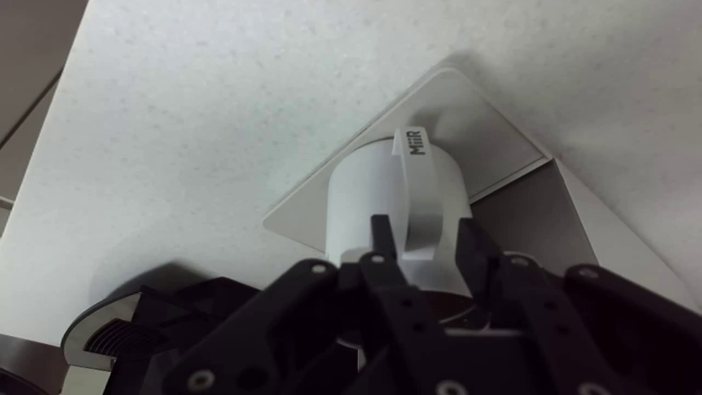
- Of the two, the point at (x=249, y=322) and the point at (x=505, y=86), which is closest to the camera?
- Depth-wise, of the point at (x=249, y=322) and the point at (x=505, y=86), the nearer is the point at (x=249, y=322).
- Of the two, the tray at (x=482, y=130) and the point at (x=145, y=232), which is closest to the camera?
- Depth-wise, of the tray at (x=482, y=130) and the point at (x=145, y=232), the nearer is the tray at (x=482, y=130).
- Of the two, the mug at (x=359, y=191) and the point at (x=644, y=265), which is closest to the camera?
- Depth-wise, of the mug at (x=359, y=191) and the point at (x=644, y=265), the nearer is the mug at (x=359, y=191).
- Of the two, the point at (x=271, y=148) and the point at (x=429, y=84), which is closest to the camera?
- Depth-wise, of the point at (x=271, y=148) and the point at (x=429, y=84), the nearer is the point at (x=429, y=84).
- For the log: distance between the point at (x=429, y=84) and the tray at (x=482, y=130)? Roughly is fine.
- From the point at (x=429, y=84) to the tray at (x=482, y=130) it is 46 millimeters.
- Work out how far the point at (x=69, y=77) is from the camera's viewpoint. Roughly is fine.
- From the lens, the point at (x=69, y=77) is about 233 millimeters away.
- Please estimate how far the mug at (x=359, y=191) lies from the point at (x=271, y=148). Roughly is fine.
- The mug at (x=359, y=191) and the point at (x=271, y=148) are 91 millimeters apart.
